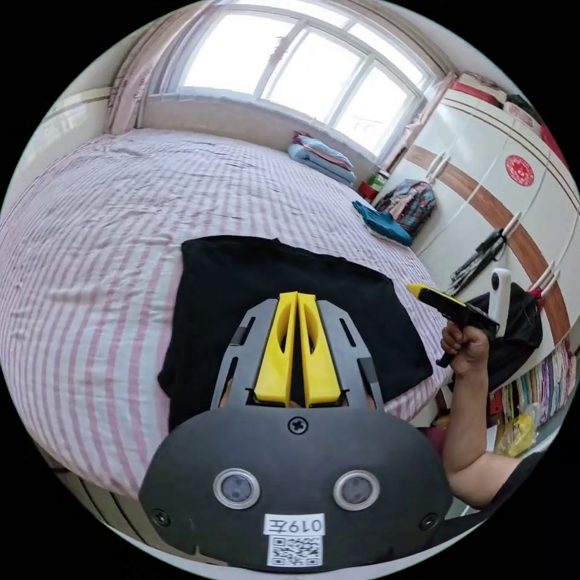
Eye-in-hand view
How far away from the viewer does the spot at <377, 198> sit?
7.3 ft
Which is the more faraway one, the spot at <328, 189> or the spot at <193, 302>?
the spot at <328, 189>
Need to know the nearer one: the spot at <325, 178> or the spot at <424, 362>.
the spot at <424, 362>
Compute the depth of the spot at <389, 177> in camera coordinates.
6.6 ft
